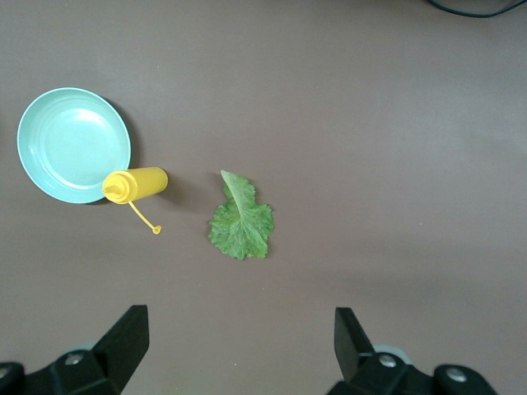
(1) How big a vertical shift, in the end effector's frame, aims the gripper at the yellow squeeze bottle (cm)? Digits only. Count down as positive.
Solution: -4.4
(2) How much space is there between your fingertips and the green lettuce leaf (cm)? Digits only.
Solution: 40.6
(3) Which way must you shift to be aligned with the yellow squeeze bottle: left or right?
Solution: left
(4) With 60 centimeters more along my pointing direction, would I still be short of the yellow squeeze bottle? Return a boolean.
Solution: false
